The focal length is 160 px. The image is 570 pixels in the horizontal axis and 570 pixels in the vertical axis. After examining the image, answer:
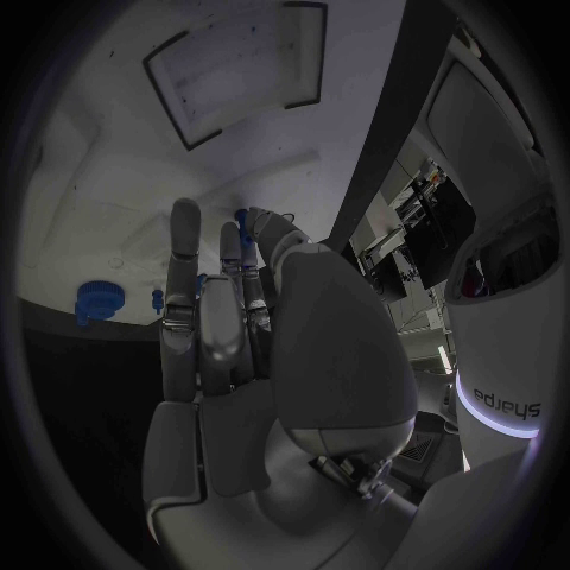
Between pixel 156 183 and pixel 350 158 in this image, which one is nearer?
pixel 156 183

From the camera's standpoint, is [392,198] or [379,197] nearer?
[392,198]

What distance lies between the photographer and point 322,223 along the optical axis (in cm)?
21.1

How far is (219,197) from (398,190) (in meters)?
1.054

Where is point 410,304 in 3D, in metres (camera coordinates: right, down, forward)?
(2.892, 0.366, 2.877)

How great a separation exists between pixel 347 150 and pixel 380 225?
146.9 centimetres

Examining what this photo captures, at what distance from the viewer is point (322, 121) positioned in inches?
3.27

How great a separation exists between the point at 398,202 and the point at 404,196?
5.9cm

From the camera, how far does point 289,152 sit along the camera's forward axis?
0.098 m

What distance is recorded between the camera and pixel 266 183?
0.362 feet

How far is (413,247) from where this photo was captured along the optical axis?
0.855 meters

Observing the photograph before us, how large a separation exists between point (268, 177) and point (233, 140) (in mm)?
35

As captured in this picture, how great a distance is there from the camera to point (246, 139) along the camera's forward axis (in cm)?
8.0

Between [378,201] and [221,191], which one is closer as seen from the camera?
[221,191]

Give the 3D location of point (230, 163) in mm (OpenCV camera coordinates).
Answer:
(-32, -63, 90)

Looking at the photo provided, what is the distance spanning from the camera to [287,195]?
0.431 feet

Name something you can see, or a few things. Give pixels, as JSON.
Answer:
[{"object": "board", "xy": [107, 189]}]

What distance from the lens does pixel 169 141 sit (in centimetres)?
5.9
